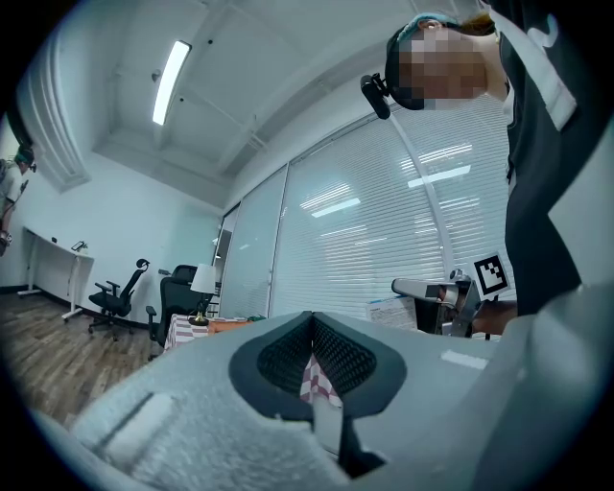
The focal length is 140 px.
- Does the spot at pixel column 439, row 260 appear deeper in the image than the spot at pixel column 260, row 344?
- Yes.
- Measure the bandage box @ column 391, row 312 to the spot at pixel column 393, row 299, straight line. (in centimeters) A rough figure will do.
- 2 cm.
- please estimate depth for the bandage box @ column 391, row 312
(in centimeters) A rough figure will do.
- 19 cm.
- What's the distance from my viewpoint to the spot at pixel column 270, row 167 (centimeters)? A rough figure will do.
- 182 cm.
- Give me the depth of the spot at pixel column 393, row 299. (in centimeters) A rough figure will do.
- 20 cm.
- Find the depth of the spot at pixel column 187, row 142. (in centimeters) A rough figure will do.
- 203 cm.
